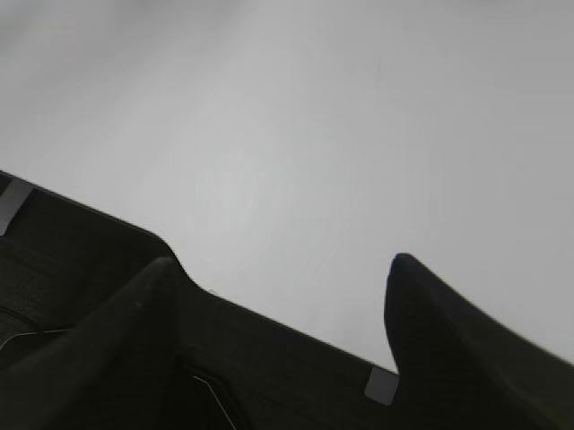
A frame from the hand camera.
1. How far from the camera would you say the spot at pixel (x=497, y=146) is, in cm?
35.1 cm.
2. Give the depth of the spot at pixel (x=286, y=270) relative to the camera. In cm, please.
31.4 cm.
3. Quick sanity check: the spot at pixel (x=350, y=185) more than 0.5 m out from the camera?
Nope.
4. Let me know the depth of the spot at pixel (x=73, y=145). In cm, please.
35.5 cm.
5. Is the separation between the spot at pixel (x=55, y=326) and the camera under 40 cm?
Nope.
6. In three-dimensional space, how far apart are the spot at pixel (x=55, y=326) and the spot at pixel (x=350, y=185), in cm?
88.6 cm.
